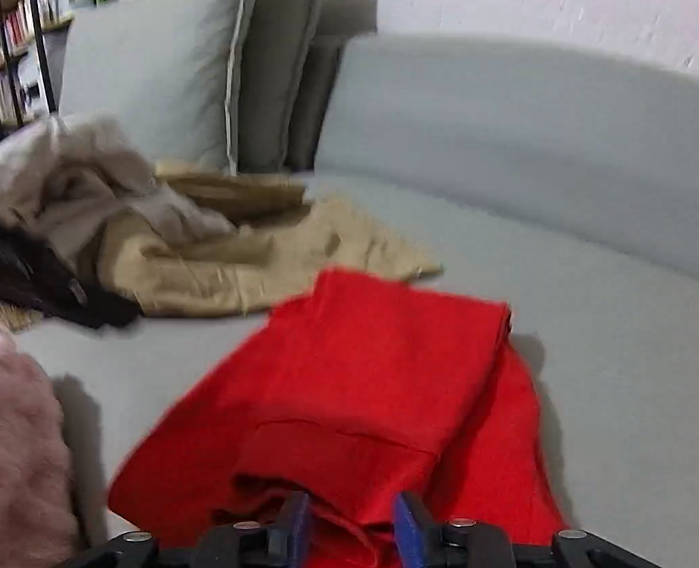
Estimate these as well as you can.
- the surface at (407, 412) depth from viewpoint: 0.268 meters
- the surface at (174, 208) depth value: 0.470 meters
- depth of the surface at (693, 547): 0.214 meters
- viewer distance to the surface at (547, 236): 0.601 meters
- sensor-to-surface at (575, 566) distance: 0.067 meters
- the surface at (174, 208) to the surface at (407, 412) dist: 0.321 meters
- camera depth of the surface at (326, 333): 0.339 meters
- Euclidean the surface at (575, 566)–the surface at (693, 547): 0.242 meters
